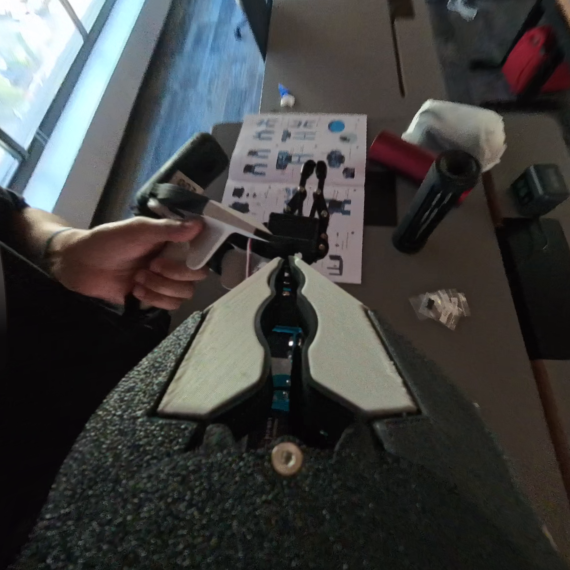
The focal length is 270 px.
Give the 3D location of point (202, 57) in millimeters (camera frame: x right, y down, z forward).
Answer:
(-767, -2111, 2530)

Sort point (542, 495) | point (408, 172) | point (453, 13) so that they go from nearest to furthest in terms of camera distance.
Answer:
point (542, 495) → point (408, 172) → point (453, 13)

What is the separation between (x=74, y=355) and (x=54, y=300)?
6.5cm

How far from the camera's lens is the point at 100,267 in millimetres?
255

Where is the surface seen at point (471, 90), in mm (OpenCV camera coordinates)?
(1470, -1529, 2094)

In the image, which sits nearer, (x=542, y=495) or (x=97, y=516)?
(x=97, y=516)

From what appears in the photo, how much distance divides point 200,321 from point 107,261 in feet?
0.698

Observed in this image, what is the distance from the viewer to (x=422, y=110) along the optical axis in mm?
533

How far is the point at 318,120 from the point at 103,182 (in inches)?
76.72

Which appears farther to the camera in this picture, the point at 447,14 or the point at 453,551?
the point at 447,14

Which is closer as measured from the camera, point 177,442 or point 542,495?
point 177,442

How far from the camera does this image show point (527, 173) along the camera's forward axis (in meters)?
0.470

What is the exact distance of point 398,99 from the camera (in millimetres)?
1084

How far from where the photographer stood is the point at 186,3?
2885 mm

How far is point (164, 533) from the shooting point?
4.3cm

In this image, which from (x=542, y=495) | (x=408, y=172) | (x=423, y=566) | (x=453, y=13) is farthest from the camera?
(x=453, y=13)

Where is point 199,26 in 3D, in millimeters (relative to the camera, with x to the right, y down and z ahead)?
(-852, -2567, 2713)

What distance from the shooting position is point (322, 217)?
251 millimetres

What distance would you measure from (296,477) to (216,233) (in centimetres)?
20.2

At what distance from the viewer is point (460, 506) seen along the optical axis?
4.4 cm

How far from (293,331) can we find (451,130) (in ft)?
1.800

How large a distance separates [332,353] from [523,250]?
0.570m

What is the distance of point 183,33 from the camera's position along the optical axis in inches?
105.94
